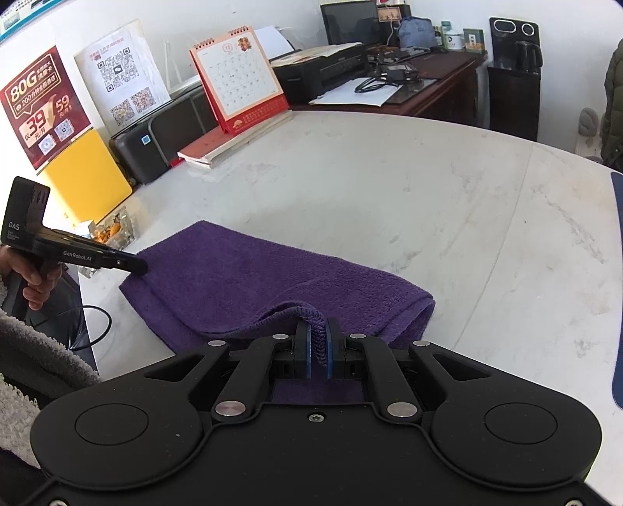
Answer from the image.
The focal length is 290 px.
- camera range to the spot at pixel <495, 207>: 29.4 centimeters
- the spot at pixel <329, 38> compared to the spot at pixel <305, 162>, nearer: the spot at pixel <305, 162>
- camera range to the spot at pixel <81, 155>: 53.1 centimeters
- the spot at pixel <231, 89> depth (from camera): 57.6 centimeters
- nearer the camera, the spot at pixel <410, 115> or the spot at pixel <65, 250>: the spot at pixel <65, 250>
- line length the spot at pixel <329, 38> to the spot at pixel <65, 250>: 141.3 centimeters
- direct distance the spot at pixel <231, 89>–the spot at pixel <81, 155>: 42.5 centimeters
